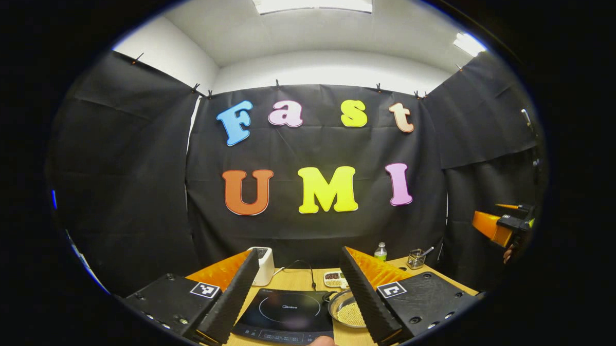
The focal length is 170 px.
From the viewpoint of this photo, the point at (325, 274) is 25.2 in away.
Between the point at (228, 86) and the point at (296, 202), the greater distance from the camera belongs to the point at (228, 86).
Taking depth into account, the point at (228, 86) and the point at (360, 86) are 53.5 in apart.
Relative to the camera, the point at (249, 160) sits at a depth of 36.8 in.
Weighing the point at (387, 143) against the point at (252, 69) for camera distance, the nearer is the point at (387, 143).
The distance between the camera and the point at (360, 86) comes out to 44.6 in.
